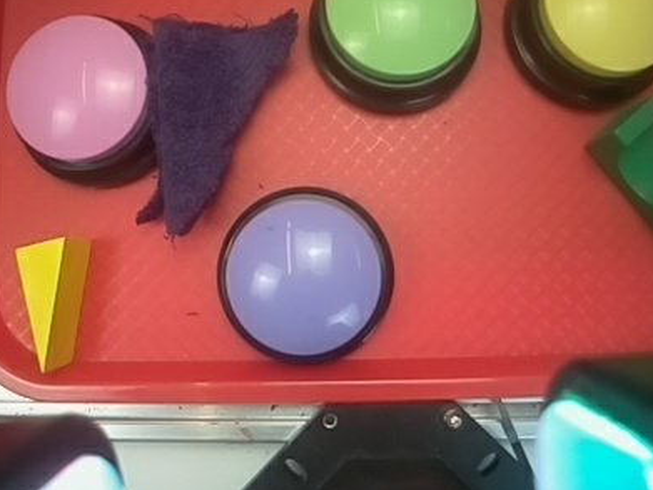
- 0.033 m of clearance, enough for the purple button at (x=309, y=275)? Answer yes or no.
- No
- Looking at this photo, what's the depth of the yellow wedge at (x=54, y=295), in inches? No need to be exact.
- About 10 in
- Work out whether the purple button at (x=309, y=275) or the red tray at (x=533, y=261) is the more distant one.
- The red tray
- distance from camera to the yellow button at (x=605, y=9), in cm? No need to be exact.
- About 25 cm
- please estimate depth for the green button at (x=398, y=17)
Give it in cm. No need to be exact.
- About 25 cm
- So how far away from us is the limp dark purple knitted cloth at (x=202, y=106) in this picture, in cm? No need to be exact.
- About 25 cm
